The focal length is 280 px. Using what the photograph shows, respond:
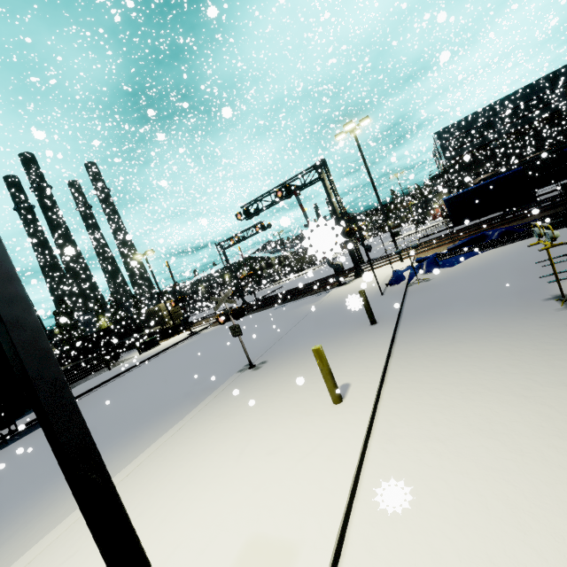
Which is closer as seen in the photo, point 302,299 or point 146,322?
point 302,299

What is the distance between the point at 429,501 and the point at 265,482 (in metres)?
2.20

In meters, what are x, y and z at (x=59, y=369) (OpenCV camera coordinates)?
(-1.57, 0.61, 1.99)

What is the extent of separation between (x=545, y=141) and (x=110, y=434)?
65.5 meters

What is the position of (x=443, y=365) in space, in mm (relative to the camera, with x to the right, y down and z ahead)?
(3157, 1618, 5598)

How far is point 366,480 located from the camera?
369 centimetres

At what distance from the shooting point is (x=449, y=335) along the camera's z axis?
265 inches

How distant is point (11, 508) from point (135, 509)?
5388 millimetres

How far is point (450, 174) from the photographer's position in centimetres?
5141

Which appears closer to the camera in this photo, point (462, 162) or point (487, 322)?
point (487, 322)

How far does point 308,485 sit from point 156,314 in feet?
111

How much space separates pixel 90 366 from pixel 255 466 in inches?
1244

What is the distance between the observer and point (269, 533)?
130 inches

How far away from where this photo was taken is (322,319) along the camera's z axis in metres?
12.6

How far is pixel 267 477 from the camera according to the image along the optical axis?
424 centimetres

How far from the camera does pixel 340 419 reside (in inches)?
194

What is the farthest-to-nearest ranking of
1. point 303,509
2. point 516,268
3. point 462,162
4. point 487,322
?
1. point 462,162
2. point 516,268
3. point 487,322
4. point 303,509

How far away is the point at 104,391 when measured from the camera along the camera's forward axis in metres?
18.0

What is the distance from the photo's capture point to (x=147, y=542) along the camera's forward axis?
12.9 feet

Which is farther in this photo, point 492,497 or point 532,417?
point 532,417

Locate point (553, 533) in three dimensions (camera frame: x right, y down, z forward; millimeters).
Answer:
(2310, 2143, 2428)

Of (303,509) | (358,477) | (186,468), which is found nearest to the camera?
(303,509)

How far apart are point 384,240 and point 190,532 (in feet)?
215
